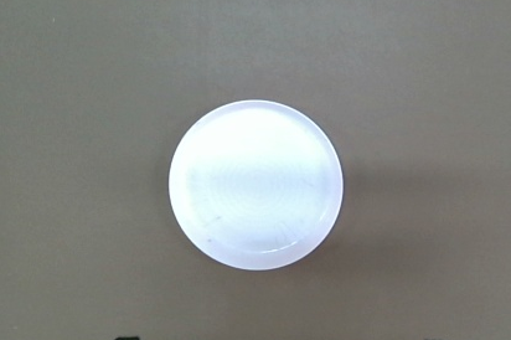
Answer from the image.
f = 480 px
> Tell me the width of the white plate in the real world. [centimeters] Answer in JSON.
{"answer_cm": 18.4}
> Estimate the distance between the camera and the white plate. [centimeters] Answer in JSON.
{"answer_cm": 52.8}
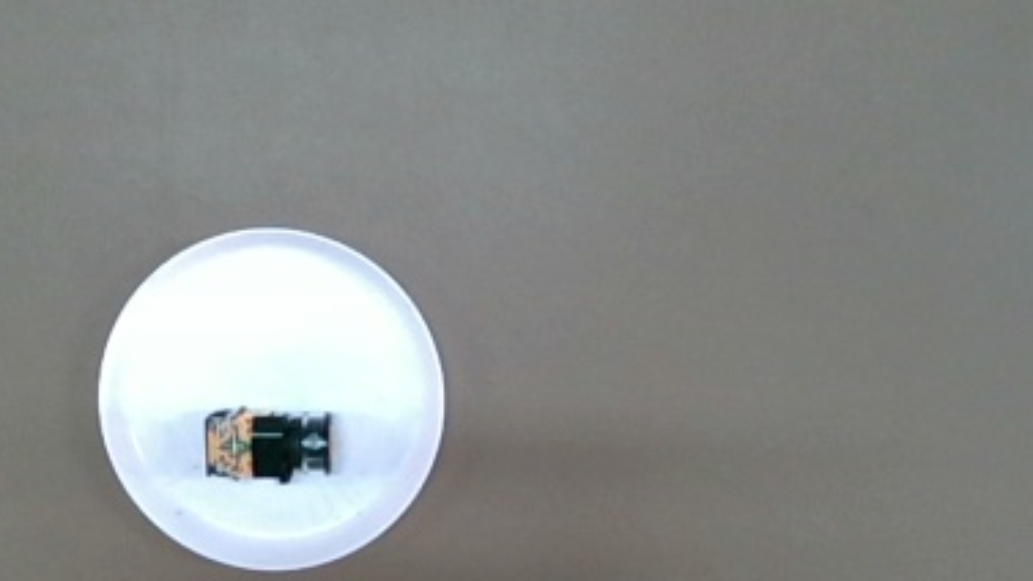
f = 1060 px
> Estimate the distance between the camera and the white plate. [centimeters] Answer in JSON.
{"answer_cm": 57.9}
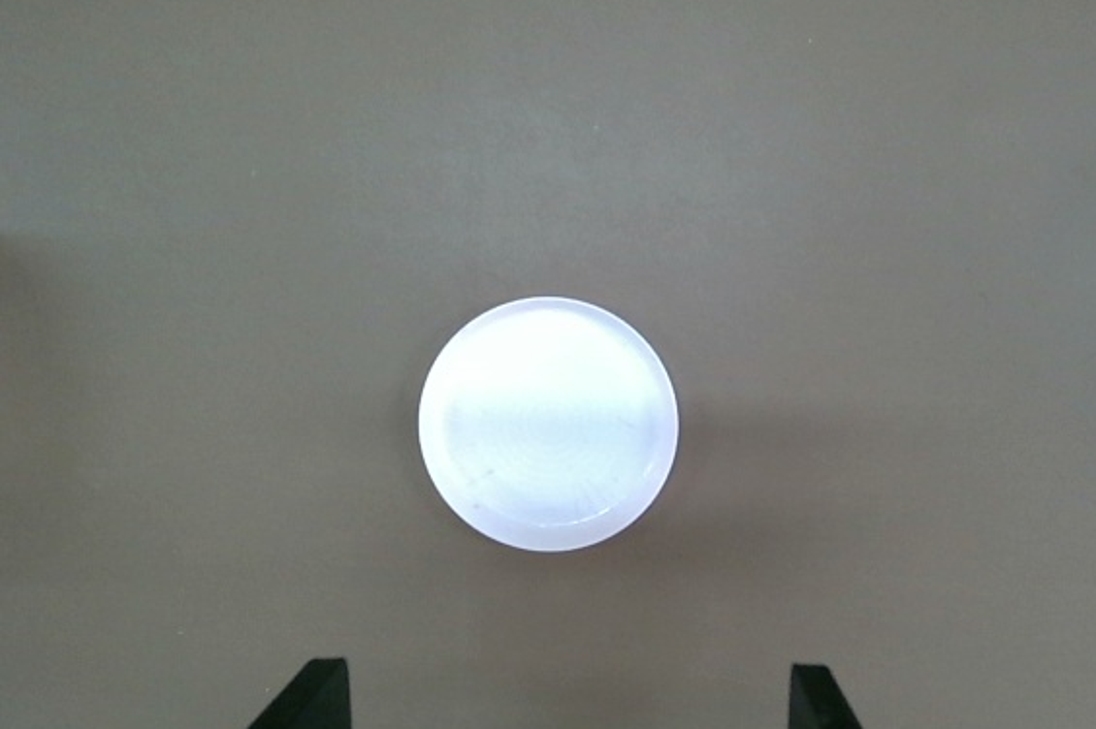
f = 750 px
> Estimate the distance between the camera and the white plate. [centimeters] Answer in JSON.
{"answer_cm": 55.3}
